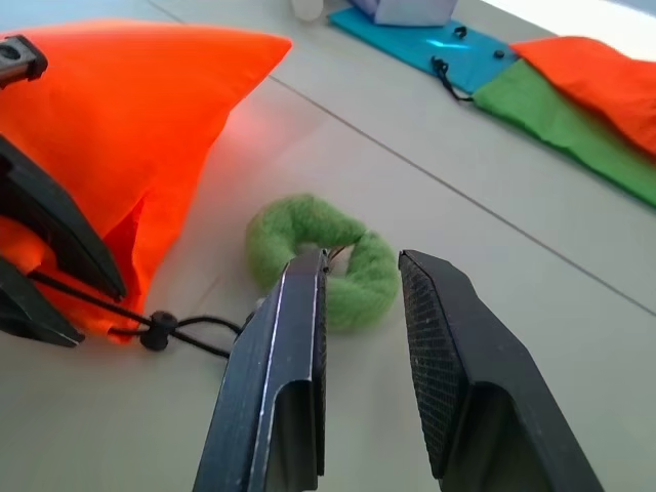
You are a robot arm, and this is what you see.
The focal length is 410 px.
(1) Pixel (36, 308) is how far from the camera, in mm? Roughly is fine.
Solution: 118 mm
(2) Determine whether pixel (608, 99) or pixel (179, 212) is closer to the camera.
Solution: pixel (179, 212)
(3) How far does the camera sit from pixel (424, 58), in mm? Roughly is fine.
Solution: 368 mm
